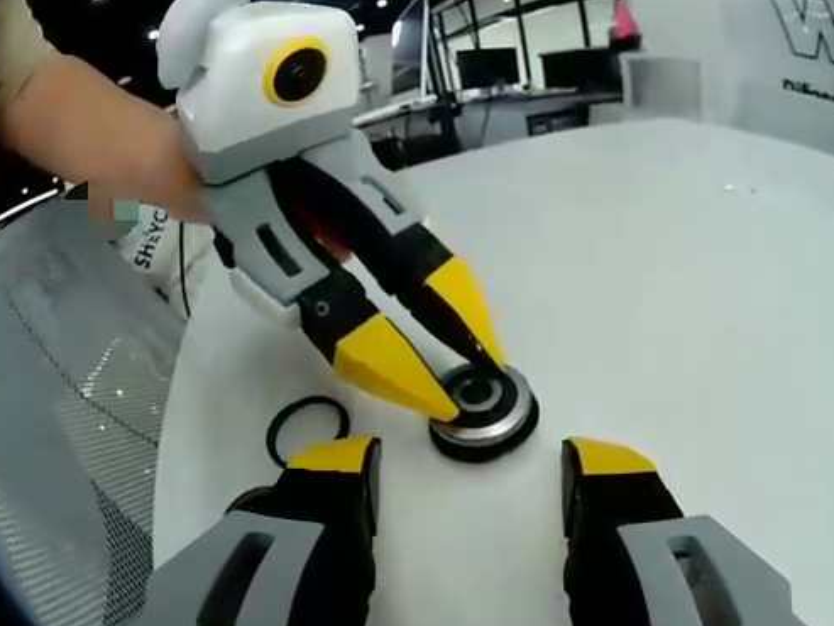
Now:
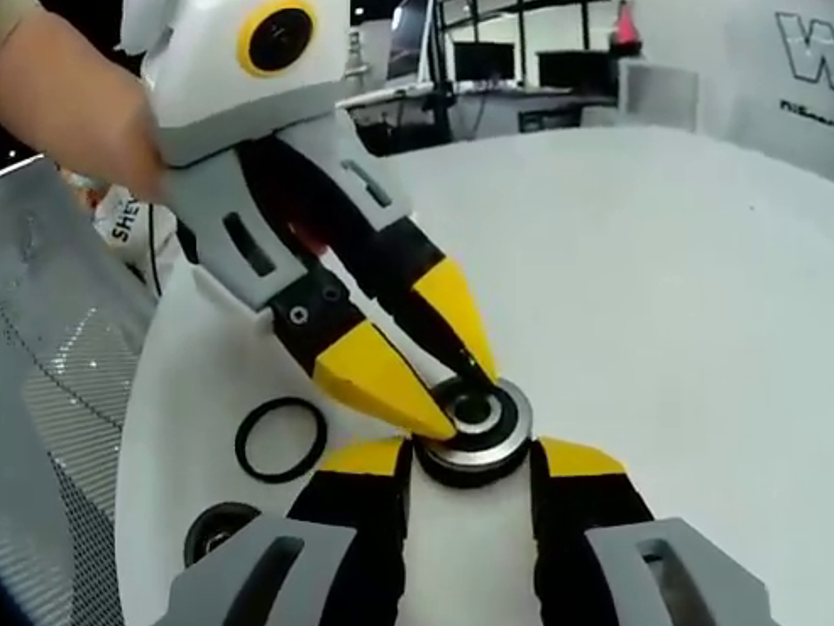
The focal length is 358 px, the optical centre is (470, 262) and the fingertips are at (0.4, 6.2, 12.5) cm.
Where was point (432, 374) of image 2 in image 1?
[442, 361]
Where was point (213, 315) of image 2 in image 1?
[246, 316]
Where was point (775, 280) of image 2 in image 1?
[778, 258]
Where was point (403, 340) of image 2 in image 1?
[417, 331]
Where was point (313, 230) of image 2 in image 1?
[337, 238]
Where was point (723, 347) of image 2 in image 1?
[723, 326]
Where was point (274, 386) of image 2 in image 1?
[302, 386]
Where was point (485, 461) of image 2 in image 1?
[487, 436]
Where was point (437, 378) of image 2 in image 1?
[448, 364]
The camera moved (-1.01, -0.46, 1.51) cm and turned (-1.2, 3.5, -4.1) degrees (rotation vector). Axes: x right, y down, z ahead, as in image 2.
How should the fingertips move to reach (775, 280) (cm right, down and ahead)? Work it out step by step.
In image 1: (778, 258)
Lens distortion: too large to triangulate
Depth by eye ≈ 20.2 cm
Right of the camera ≈ 23.6 cm
Down from the camera ≈ 1.3 cm
Offset = (right, down, depth) − fingertips = (23.6, 1.3, 20.2) − (0.4, 6.2, 12.5) = (23.2, -4.9, 7.7) cm
Is that point where the fingertips would close? no
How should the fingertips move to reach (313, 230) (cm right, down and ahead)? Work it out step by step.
In image 1: (337, 238)
Lens distortion: too large to triangulate
Depth by eye ≈ 13.1 cm
Right of the camera ≈ -6.2 cm
Down from the camera ≈ -1.2 cm
Offset = (right, down, depth) − fingertips = (-6.2, -1.2, 13.1) − (0.4, 6.2, 12.5) = (-6.6, -7.4, 0.6) cm
Is that point where the fingertips would close? no
